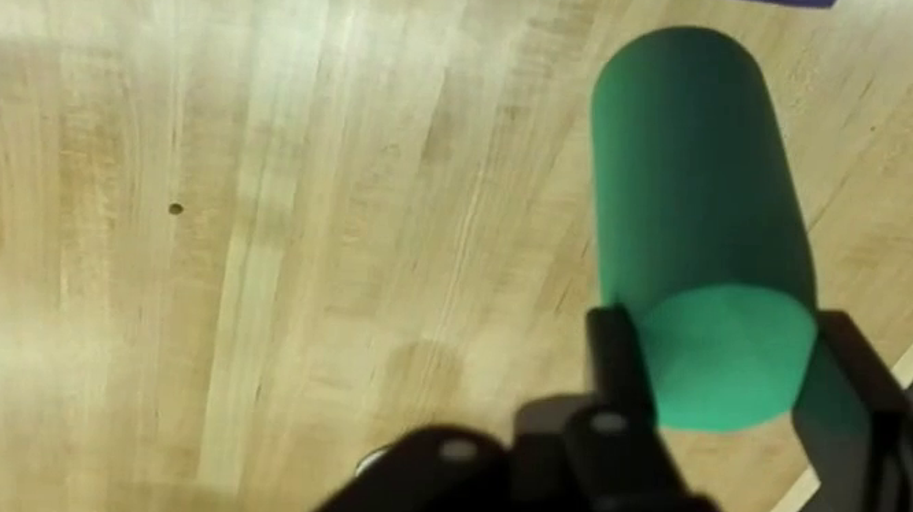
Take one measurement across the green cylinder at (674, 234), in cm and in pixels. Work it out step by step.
Physical size ≈ 3.5 cm
Edge pixels: (598, 250), (799, 210)
Size in the image = √((799 - 598)² + (250 - 210)²) = 205 px
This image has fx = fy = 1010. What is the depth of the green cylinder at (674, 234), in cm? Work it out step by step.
Distance = focal length × physical size / size in the image = 1010 × 3.5 / 205 = 17.2 cm
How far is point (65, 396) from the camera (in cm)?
58.0
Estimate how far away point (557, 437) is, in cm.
13.0
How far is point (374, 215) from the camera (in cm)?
49.3
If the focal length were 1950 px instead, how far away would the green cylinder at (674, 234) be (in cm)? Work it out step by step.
Distance = focal length × physical size / size in the image = 1950 × 3.5 / 205 = 33.3 cm
